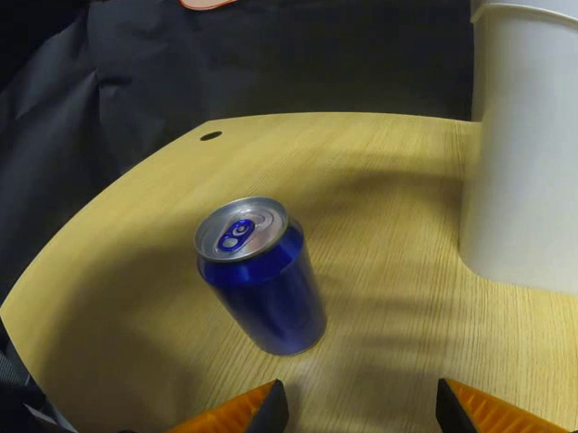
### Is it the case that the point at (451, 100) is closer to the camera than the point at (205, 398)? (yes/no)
no

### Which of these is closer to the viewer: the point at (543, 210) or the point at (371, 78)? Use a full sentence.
Comparing how far the point at (543, 210) and the point at (371, 78) are from the camera, the nearer is the point at (543, 210).

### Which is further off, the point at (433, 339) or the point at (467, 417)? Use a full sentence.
From the camera's viewpoint, the farther of the point at (433, 339) and the point at (467, 417) is the point at (433, 339).

